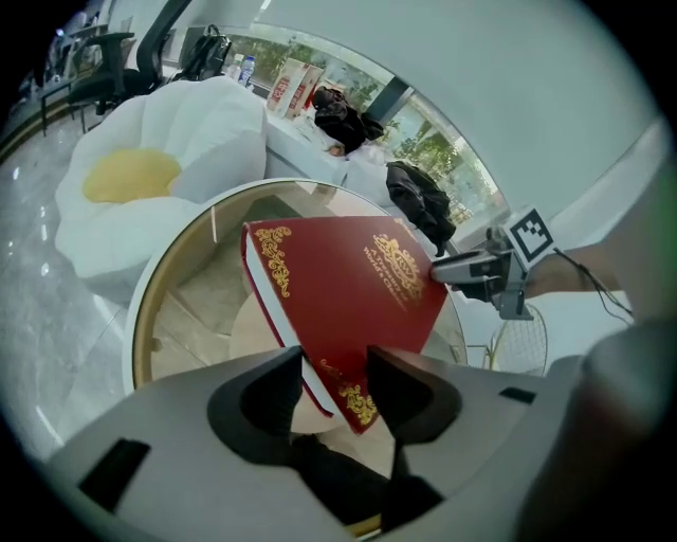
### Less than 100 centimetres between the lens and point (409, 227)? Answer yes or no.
Yes

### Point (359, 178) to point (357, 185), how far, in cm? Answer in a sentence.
The 3D distance between point (359, 178) and point (357, 185) comes to 2.6 centimetres.

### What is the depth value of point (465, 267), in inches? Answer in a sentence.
Point (465, 267) has a depth from the camera of 7.4 inches.

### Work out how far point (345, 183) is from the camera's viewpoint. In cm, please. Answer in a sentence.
Point (345, 183) is at a depth of 46.0 centimetres.

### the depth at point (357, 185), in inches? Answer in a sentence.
In this image, the depth of point (357, 185) is roughly 17.3 inches.

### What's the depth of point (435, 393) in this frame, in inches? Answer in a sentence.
The range from the camera to point (435, 393) is 1.7 inches.

